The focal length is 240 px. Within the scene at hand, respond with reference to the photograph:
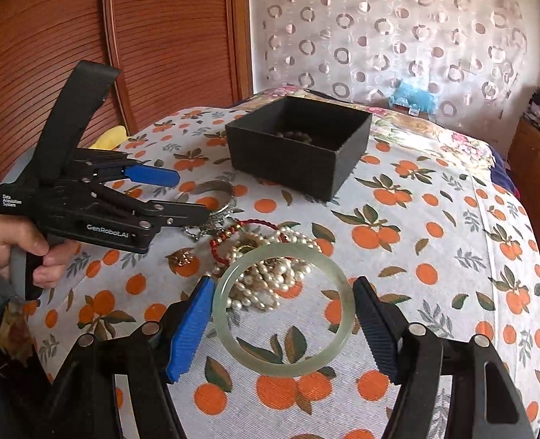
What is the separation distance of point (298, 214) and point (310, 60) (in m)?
2.08

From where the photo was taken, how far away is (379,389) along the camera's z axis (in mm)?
109

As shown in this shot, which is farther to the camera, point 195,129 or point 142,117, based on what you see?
point 142,117

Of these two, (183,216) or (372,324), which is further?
(183,216)

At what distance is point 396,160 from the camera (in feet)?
0.93

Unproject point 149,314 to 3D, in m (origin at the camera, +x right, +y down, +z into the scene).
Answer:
(-0.092, 0.071, 0.156)

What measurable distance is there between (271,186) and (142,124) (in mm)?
880

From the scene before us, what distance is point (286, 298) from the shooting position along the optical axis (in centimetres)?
16.3

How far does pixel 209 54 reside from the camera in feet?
3.25

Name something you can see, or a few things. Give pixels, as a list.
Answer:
- pale jade bangle (285,367)

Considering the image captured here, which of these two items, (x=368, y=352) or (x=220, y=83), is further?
(x=220, y=83)

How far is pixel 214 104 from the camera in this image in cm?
118.0

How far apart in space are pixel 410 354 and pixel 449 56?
6.885 ft

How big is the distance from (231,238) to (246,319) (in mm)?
74

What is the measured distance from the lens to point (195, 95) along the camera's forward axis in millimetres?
1039

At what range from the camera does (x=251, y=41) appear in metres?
1.84

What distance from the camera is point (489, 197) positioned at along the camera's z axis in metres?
0.22

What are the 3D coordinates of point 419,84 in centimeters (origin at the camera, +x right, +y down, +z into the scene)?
(117.6, -108.5, 141.9)
